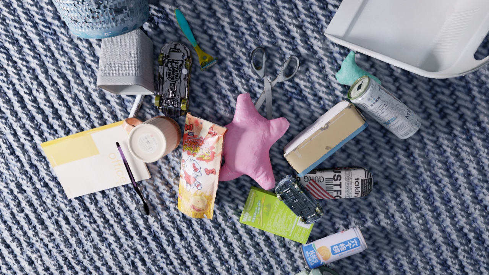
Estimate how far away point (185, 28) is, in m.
0.703
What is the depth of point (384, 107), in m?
0.656
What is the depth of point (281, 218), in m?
0.763
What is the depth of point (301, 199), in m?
0.713
